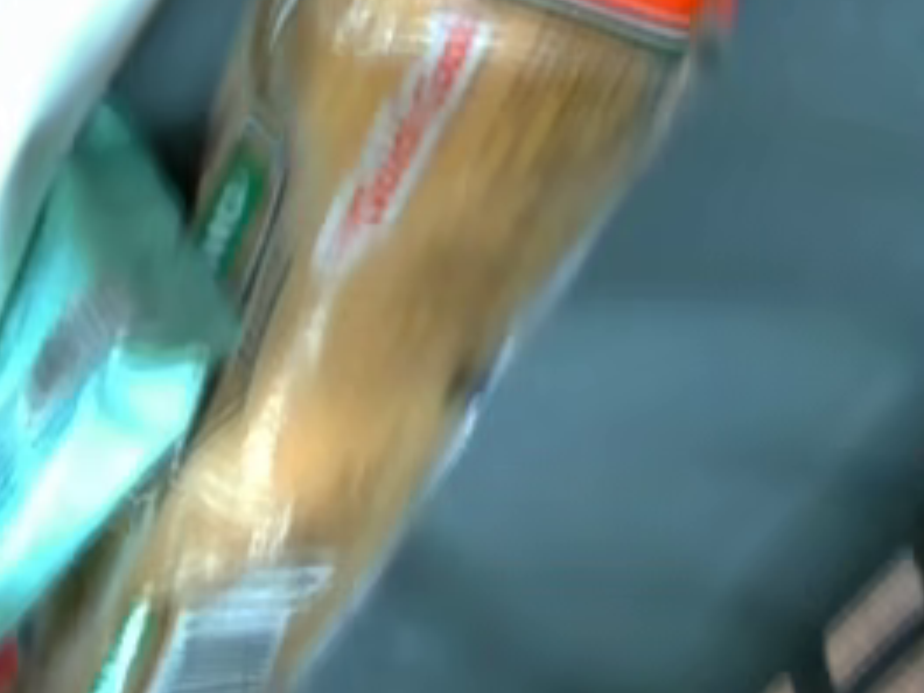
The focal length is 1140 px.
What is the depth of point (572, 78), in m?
0.184
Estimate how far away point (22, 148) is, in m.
0.213
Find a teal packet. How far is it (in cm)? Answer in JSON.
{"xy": [120, 327], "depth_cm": 20.4}
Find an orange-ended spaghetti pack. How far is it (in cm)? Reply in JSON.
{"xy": [491, 8], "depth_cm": 18.0}
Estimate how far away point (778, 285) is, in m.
0.232
